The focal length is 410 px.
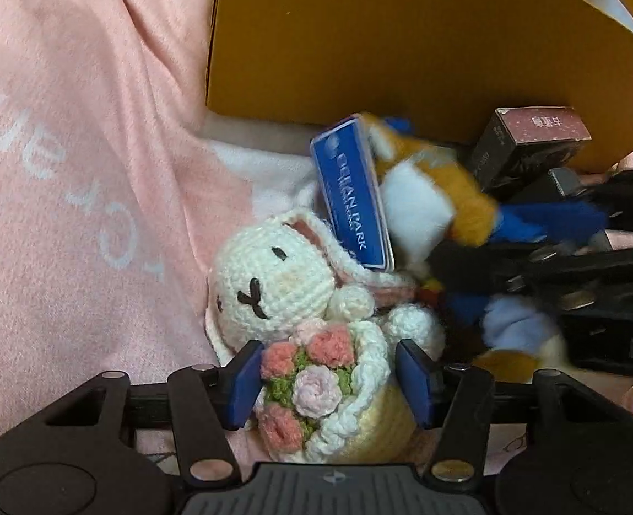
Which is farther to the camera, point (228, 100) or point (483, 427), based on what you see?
point (228, 100)

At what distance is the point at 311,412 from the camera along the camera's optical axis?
12.3 centimetres

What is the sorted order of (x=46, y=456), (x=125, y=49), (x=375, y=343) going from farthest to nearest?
(x=125, y=49)
(x=375, y=343)
(x=46, y=456)

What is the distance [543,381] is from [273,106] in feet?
0.528

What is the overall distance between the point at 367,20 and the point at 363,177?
2.51 inches

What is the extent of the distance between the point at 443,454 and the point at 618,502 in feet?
0.108

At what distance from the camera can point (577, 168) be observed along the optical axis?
0.260 m

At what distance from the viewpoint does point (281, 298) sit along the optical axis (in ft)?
0.515

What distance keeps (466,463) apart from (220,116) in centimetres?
18.1

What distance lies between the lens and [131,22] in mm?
175

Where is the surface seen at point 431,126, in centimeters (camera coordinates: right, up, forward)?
(6.3, 7.2, 21.2)

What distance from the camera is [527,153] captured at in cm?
18.9

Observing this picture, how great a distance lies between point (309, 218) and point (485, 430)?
0.124m

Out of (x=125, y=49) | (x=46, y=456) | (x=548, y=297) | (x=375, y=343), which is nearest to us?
(x=46, y=456)

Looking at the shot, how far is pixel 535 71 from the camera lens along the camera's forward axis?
169 mm

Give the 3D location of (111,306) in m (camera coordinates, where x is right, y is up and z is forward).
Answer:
(-0.060, -0.014, 0.108)

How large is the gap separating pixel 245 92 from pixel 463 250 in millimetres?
116

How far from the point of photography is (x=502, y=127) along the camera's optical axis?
186 millimetres

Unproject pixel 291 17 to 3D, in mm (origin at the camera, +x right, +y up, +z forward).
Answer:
(-10, 89, 134)

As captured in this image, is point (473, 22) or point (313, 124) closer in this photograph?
point (473, 22)

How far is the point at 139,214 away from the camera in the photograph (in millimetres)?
138

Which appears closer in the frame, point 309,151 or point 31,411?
point 31,411

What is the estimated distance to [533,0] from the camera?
12.6 centimetres
